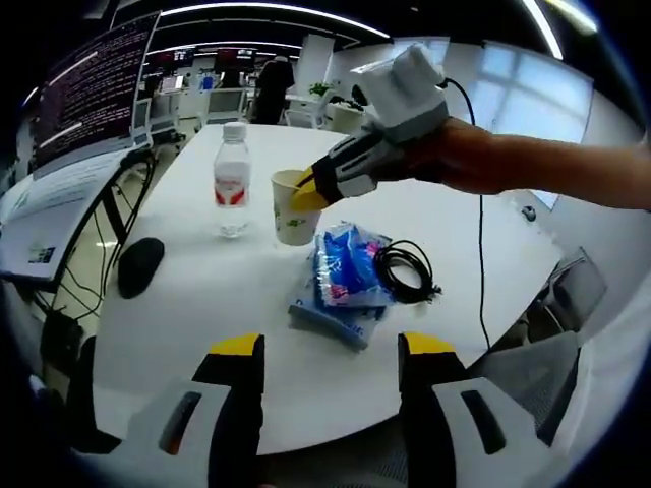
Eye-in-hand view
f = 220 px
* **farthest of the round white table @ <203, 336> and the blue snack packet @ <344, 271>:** The blue snack packet
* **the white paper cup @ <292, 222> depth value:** 243 millimetres
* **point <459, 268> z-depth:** 404 millimetres
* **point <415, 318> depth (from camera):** 284 millimetres
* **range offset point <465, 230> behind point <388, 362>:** 334 millimetres
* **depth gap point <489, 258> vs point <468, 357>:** 236 millimetres
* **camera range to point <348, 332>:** 229 millimetres
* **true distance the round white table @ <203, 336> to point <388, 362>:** 218 millimetres
